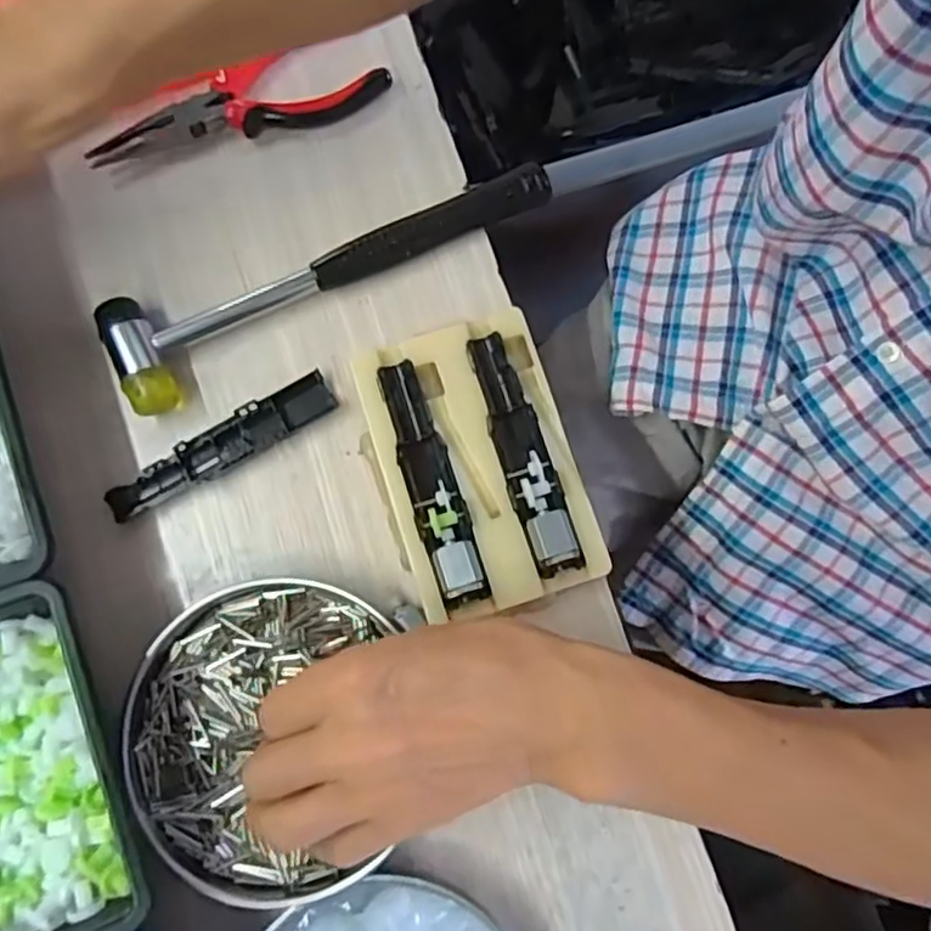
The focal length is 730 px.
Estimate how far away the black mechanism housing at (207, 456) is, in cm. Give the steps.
Opposite edges: (110, 511), (328, 386)
Real span ≈ 12.5 cm
Span in the image = √((328 - 110)² + (511 - 386)²) = 251 px
Distance = focal length × real span / span in the image = 730 × 12.5 / 251 = 36.4 cm
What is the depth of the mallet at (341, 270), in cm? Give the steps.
Opposite edges: (100, 339), (552, 195)
Real span ≈ 24.4 cm
Span in the image = √((552 - 100)² + (339 - 195)²) = 474 px
Distance = focal length × real span / span in the image = 730 × 24.4 / 474 = 37.6 cm
